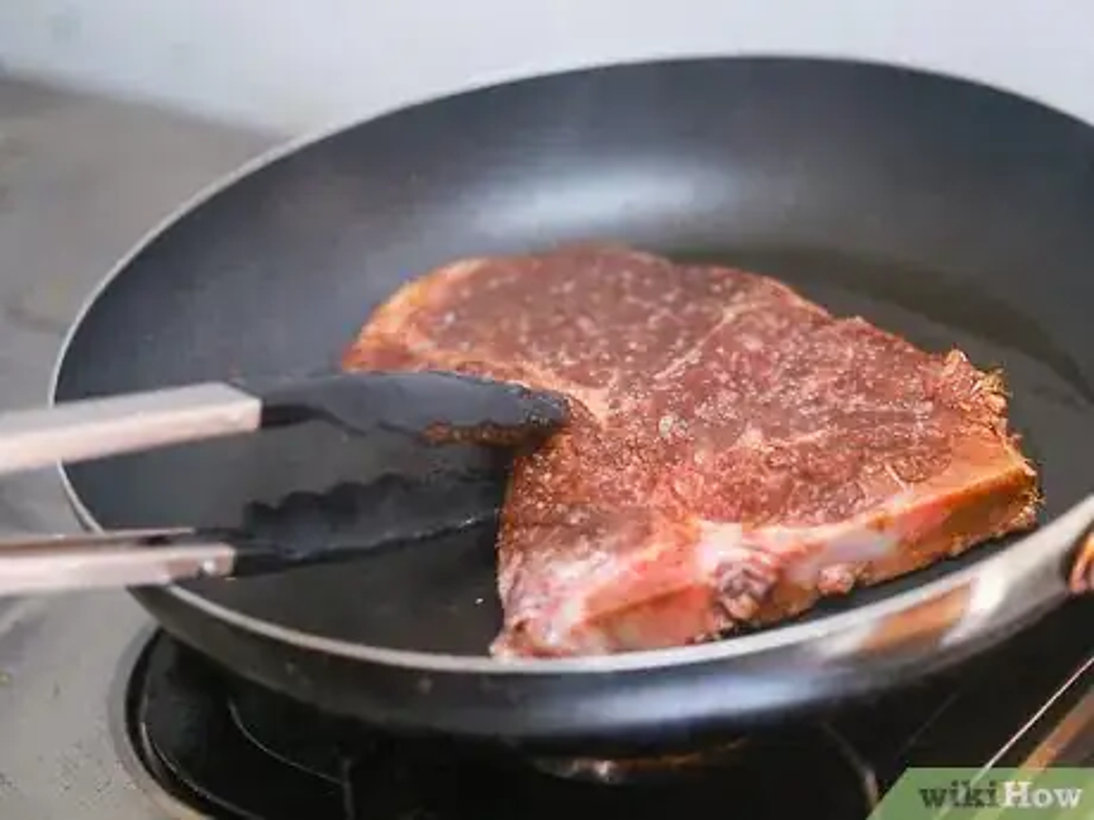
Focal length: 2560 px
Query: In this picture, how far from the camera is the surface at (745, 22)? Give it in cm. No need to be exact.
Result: approx. 78 centimeters
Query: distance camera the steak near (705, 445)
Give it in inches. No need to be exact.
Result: approx. 25 inches
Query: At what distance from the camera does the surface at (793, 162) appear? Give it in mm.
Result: approx. 756 millimeters
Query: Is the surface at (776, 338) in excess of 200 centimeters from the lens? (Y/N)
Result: N
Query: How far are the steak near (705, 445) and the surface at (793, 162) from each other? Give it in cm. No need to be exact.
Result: approx. 15 centimeters
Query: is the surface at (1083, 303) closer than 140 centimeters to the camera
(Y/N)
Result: Y
